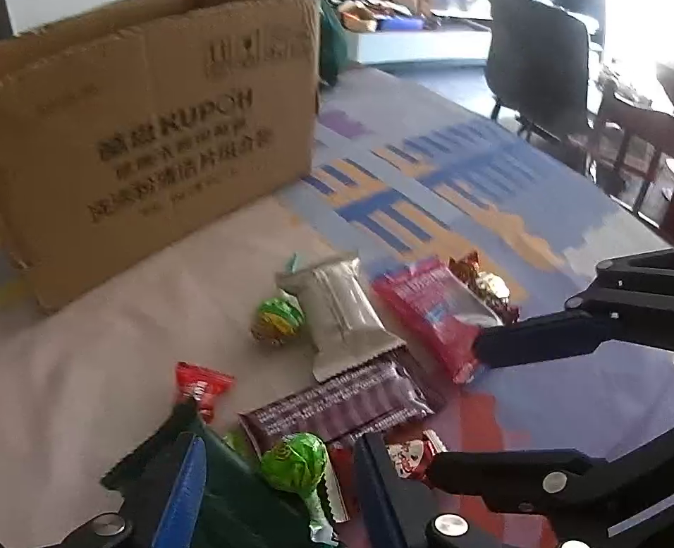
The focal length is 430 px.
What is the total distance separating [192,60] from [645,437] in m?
0.334

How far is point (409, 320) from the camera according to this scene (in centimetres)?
23.2

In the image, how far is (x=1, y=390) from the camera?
0.184m

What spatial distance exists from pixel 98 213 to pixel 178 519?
0.636ft

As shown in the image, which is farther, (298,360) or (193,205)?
(193,205)

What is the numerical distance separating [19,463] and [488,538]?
0.212 metres

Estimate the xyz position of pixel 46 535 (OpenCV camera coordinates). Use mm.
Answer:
(-128, 115, 135)

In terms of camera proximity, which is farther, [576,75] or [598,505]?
[576,75]

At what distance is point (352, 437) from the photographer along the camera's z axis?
0.605ft

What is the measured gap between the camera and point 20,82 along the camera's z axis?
141 mm

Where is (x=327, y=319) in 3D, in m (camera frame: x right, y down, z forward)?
(-0.005, 0.022, 0.212)

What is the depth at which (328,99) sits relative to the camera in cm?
46.9

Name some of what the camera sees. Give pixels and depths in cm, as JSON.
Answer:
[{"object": "open cardboard box", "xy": [143, 137], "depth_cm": 21.2}, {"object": "dark green packet", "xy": [242, 518], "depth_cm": 14.3}, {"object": "green lollipop", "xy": [295, 465], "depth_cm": 15.0}]

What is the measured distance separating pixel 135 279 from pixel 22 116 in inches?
5.08

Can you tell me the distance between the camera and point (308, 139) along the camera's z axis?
31.6 centimetres

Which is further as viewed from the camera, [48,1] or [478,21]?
[478,21]

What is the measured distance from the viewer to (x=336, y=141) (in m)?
0.394

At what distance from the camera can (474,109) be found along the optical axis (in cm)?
239.0
